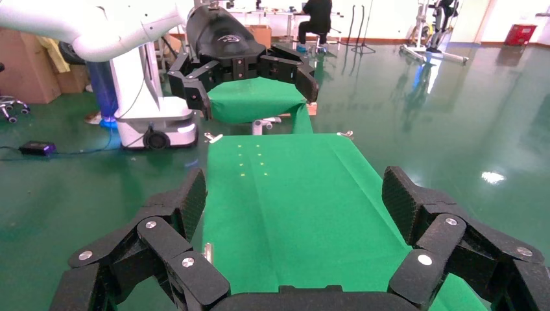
Which object lies further away from the lens, pixel (x=231, y=53) or pixel (x=270, y=238)?
(A) pixel (x=231, y=53) (B) pixel (x=270, y=238)
-> B
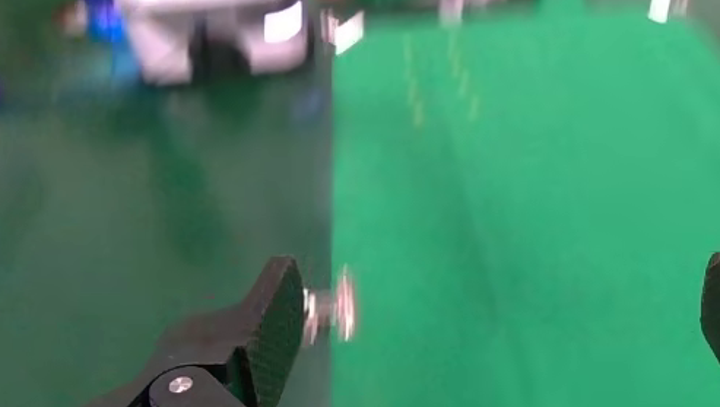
Which object lies further away from the lens, pixel (x=655, y=70) or pixel (x=541, y=301)?
(A) pixel (x=655, y=70) (B) pixel (x=541, y=301)
-> A
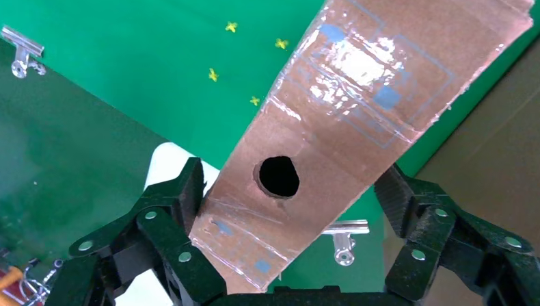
Which object lies further away from the lens, pixel (x=290, y=14) or pixel (x=183, y=76)?
(A) pixel (x=290, y=14) (B) pixel (x=183, y=76)
-> B
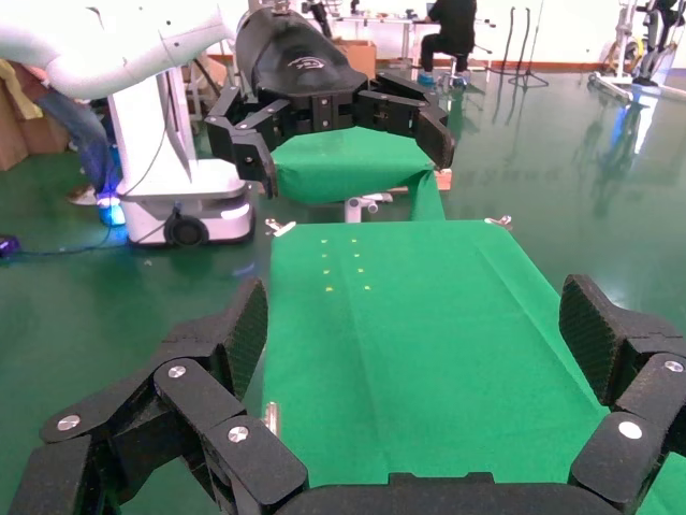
Which object lies further away from the lens, pixel (x=412, y=340) or pixel (x=133, y=176)?
(A) pixel (x=133, y=176) (B) pixel (x=412, y=340)
-> A
